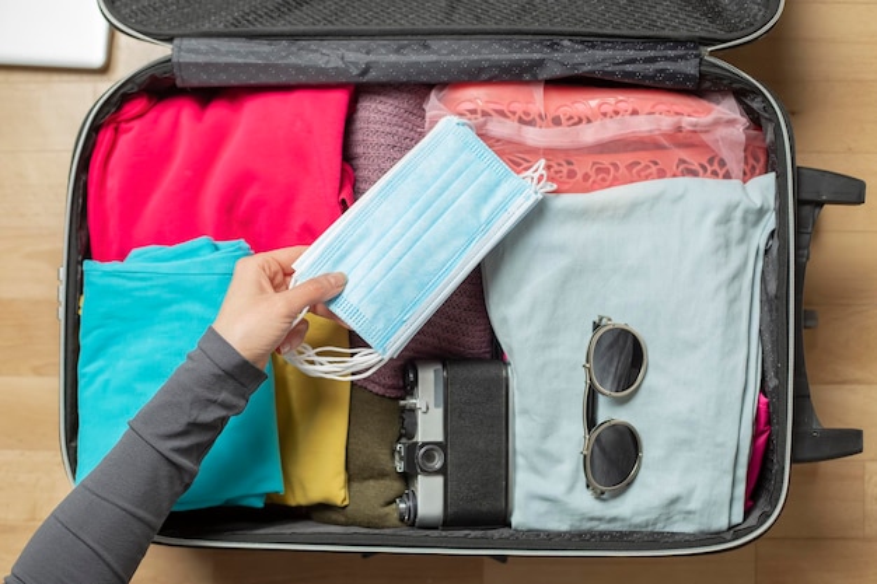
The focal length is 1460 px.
[INFO] the blue surgical face mask at 415,241 distance from viewpoint: 110.6 cm.
[INFO] the spot at 454,230 depth estimate: 111.2 cm.
[INFO] sensor-to-sunglasses distance: 113.5 cm.
[INFO] direct distance the folded clothing at 682,334–the vintage film camera at 454,444: 19.8 cm.
[INFO] the olive green folded garment at 369,465 / the sunglasses at 611,381 distance: 20.7 cm.
